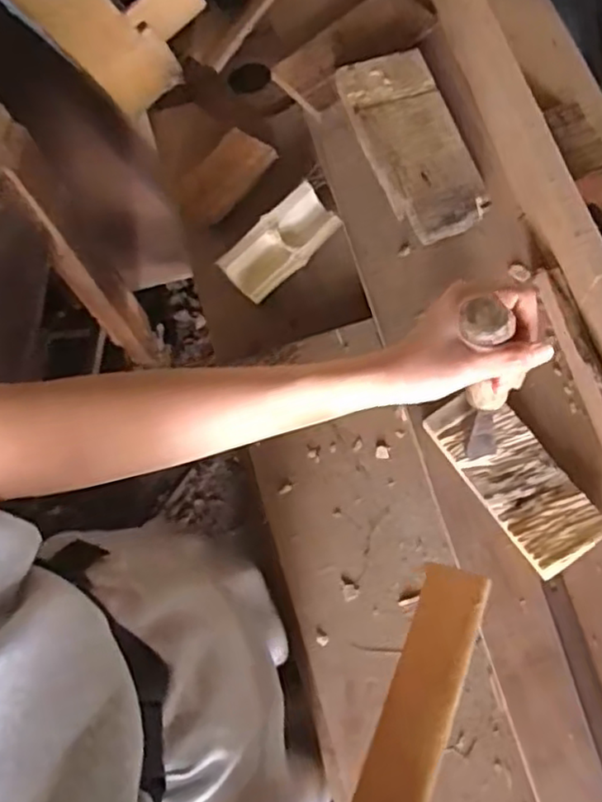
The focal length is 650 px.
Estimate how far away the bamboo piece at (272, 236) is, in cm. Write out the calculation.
Endpoints: (233, 284), (324, 205)
True size ≈ 12.6 cm
Size in pixels = √((324 − 233)² + (284 − 205)²) = 121 px
Depth = focal length × true size / size in pixels = 650 × 12.6 / 121 = 67.7 cm
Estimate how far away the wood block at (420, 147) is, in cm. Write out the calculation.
Endpoints: (370, 59), (455, 235)
True size ≈ 20.4 cm
Size in pixels = √((455 − 370)² + (235 − 59)²) = 195 px
Depth = focal length × true size / size in pixels = 650 × 20.4 / 195 = 68.0 cm
